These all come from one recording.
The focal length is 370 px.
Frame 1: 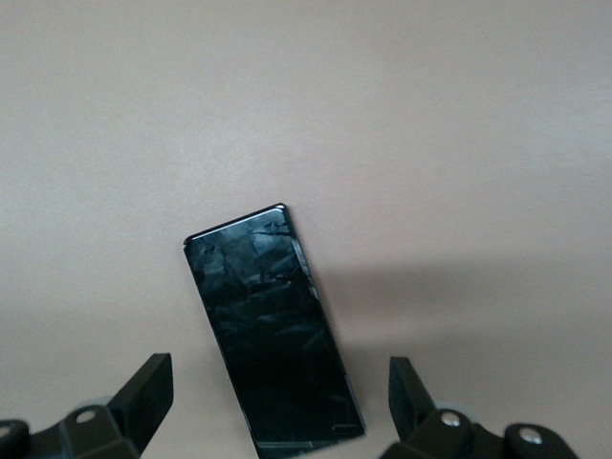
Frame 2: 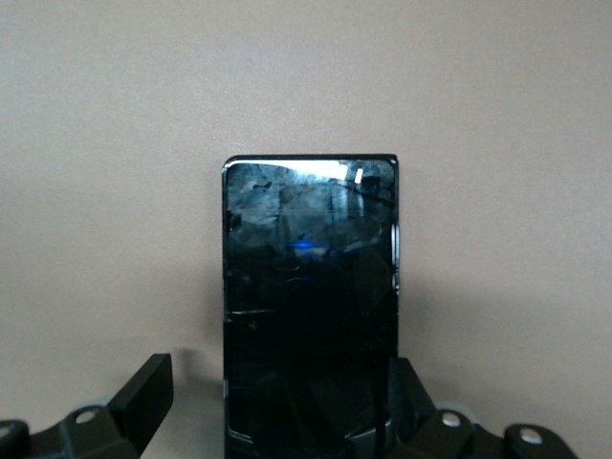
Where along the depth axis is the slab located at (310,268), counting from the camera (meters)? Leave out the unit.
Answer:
0.151
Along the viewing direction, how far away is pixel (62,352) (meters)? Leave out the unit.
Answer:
0.165
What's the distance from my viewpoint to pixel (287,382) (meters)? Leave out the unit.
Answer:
0.151
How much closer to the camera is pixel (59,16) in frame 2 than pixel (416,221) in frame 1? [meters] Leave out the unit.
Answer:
0.082
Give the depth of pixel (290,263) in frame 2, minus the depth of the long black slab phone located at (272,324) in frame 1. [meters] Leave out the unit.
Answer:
-0.085
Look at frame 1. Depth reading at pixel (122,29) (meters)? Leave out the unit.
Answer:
0.246
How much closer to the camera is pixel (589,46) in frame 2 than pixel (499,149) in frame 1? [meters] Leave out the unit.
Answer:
0.083
